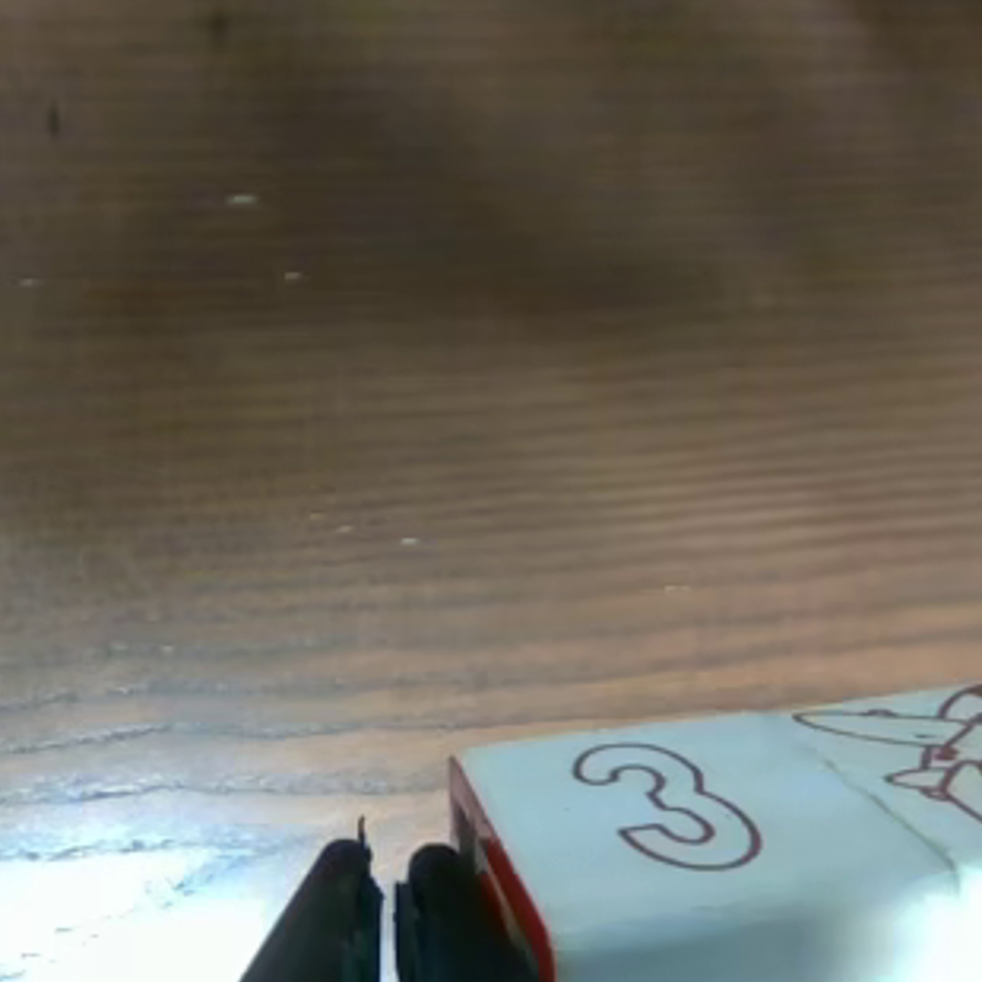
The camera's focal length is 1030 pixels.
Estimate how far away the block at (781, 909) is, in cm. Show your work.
Real span ~ 3.5 cm
Endpoints: (502, 909), (955, 909)
Span in the image = 955 - 502 = 453 px
Distance = focal length * real span / span in the image = 1030 * 3.5 / 453 = 8.0 cm
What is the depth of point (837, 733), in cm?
10.0
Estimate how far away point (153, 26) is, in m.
0.200
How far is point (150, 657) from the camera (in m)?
0.200
